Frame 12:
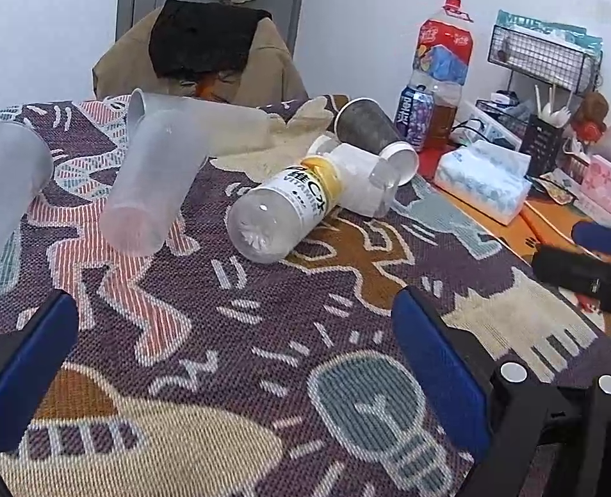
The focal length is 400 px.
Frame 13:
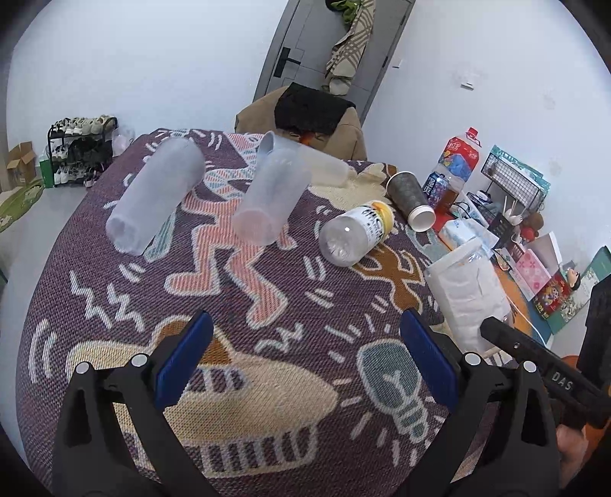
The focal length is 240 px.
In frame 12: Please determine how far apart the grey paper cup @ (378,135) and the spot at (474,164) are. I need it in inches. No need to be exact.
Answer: 6 in
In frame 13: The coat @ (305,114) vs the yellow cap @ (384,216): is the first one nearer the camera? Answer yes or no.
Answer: No
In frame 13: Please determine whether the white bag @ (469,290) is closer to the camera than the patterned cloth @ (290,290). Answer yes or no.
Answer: Yes
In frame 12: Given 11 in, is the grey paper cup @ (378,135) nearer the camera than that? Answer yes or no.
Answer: No
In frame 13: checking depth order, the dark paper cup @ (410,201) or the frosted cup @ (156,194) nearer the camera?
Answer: The frosted cup
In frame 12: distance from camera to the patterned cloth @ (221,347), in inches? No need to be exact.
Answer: 10 in
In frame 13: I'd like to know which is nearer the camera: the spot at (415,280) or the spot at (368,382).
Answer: The spot at (368,382)
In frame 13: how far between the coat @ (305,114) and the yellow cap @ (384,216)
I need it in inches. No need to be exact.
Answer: 31 in
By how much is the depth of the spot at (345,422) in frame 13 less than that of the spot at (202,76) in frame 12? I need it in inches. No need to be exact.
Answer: 32 in
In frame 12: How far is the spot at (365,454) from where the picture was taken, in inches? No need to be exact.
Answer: 9 in
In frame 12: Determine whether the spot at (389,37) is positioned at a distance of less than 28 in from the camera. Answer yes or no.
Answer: No
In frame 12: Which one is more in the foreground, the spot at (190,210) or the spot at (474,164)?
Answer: The spot at (190,210)
